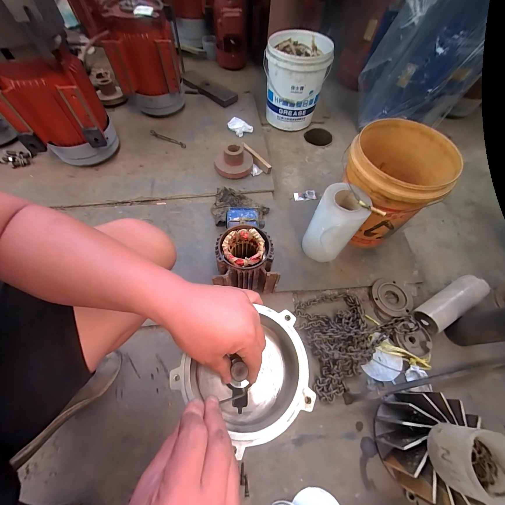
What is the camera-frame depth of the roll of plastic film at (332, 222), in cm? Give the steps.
Edges: (355, 186), (317, 261)
Actual span parallel to the image plane: about 27.1 cm
Span in the image = sqrt((355 - 317)^2 + (261 - 186)^2) = 84 px
Focal length: about 230 px
Distance from the camera = focal length * actual span / span in the image = 230 * 27.1 / 84 = 74.2 cm
